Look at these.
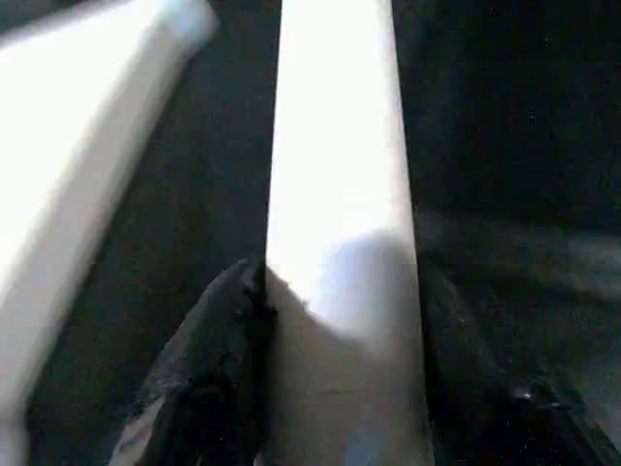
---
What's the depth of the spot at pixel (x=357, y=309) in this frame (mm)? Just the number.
82

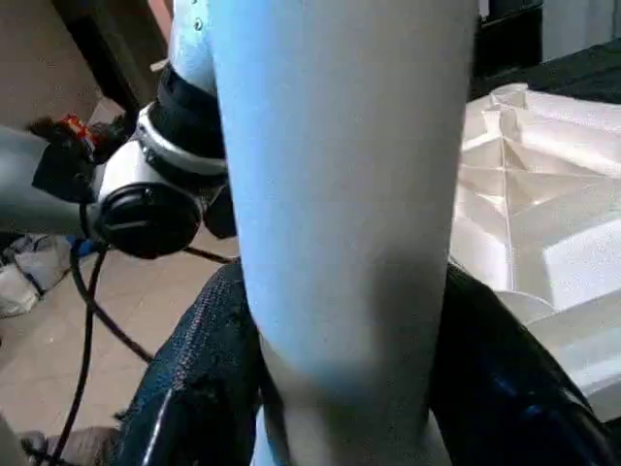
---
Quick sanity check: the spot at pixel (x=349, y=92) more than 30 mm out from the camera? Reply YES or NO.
YES.

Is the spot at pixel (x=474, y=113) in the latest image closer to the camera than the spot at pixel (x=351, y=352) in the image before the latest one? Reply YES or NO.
NO.

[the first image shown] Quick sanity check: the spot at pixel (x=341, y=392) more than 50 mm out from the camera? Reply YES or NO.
YES.

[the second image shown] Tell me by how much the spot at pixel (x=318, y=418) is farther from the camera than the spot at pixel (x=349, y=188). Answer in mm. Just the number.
21

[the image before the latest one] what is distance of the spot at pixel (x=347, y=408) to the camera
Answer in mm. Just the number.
75

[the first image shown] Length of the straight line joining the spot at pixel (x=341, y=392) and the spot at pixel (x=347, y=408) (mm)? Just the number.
3

